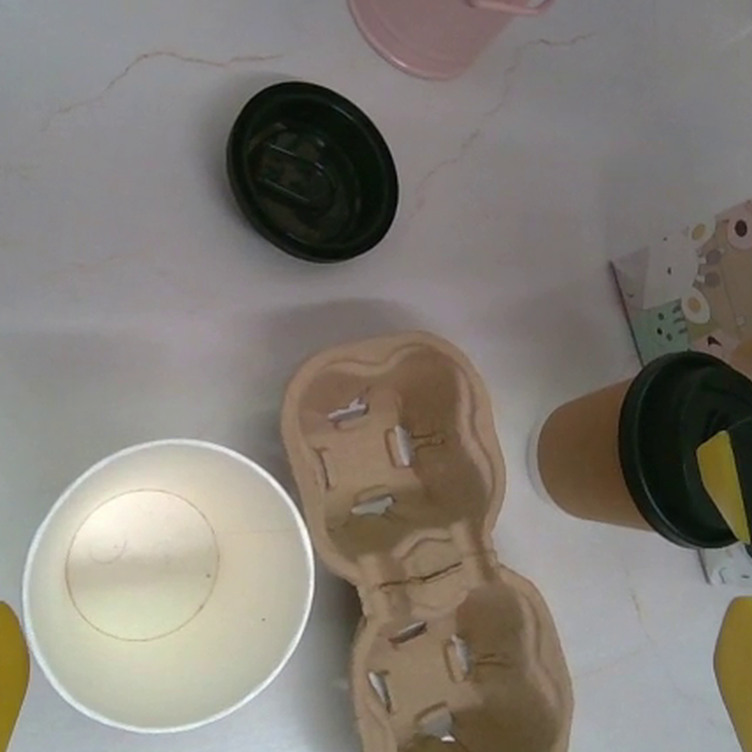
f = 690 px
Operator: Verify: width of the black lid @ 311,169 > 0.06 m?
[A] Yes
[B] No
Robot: A
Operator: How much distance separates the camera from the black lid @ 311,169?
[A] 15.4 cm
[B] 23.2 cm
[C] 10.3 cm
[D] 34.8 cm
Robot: D
